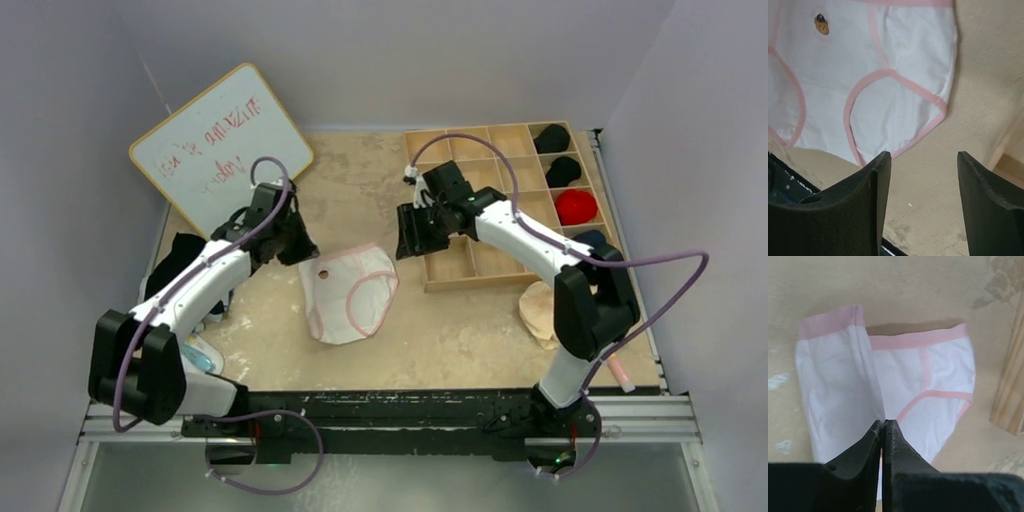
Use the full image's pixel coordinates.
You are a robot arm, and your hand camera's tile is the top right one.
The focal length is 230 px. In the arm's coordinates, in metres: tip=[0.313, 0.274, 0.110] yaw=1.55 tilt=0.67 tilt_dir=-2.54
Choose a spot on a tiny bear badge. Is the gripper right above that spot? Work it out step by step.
Tiny bear badge: at (821, 25)
Going straight down, the gripper lands at: (966, 115)
Offset right in the picture ≈ -0.172 m
Offset up in the picture ≈ 0.088 m
Picture right, in the arm's axes = (cos(yaw), sin(yaw)) = (cos(1.55), sin(1.55)) = (0.021, 1.000)
Picture up, in the arm's axes = (-sin(yaw), cos(yaw)) = (-1.000, 0.021)
Move = offset right · picture right + offset up · picture up = -0.172 · (0.021, 1.000) + 0.088 · (-1.000, 0.021) = (-0.092, -0.170) m
New position = tip + move = (0.313, 0.274) + (-0.092, -0.170) = (0.221, 0.104) m
Distance to move = √((-0.092)² + (-0.170)²) = 0.193 m
Lined up (within 0.02 m)? 0.193 ≥ 0.02, so no
